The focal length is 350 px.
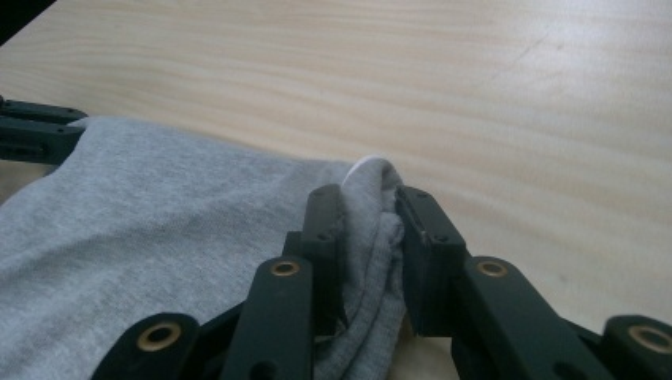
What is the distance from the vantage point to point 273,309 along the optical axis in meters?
0.057

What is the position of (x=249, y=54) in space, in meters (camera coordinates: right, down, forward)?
(-0.054, -0.086, 0.217)

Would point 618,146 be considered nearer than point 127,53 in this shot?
Yes

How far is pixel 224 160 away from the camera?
16.0cm

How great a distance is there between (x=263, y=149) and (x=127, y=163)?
6.9 cm

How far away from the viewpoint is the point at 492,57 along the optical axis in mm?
155

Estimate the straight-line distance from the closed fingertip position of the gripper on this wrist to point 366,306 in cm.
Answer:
3.6

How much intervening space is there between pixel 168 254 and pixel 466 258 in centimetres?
10.4

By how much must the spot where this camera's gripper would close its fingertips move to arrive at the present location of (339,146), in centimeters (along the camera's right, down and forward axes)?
(-0.7, -2.6, 4.4)

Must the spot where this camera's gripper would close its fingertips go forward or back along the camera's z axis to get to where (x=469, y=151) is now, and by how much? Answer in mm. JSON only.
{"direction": "forward", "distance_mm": 22}

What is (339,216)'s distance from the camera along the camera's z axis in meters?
0.088

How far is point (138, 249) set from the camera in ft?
0.422

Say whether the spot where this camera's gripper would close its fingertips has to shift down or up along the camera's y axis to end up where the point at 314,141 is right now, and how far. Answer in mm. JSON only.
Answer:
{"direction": "up", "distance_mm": 29}

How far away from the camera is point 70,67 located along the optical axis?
0.294 meters

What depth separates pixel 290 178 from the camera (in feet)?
0.425

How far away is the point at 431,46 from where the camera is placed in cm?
17.0

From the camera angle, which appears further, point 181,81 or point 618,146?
point 181,81

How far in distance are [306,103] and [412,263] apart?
0.119m

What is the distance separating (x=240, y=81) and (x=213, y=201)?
0.100 metres

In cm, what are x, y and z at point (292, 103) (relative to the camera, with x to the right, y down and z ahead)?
(-2.3, -4.5, 18.1)

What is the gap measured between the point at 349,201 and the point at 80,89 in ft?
0.912

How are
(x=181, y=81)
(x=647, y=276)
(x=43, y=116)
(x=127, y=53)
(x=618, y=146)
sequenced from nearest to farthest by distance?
(x=647, y=276) < (x=618, y=146) < (x=43, y=116) < (x=181, y=81) < (x=127, y=53)

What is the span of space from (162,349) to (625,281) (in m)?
0.118

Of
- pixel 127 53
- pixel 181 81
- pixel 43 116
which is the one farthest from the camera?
pixel 127 53

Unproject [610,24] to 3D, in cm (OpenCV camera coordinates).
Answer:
(11.6, -7.0, 14.4)

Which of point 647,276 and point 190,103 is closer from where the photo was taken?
point 647,276

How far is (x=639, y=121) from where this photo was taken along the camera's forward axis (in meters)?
0.119
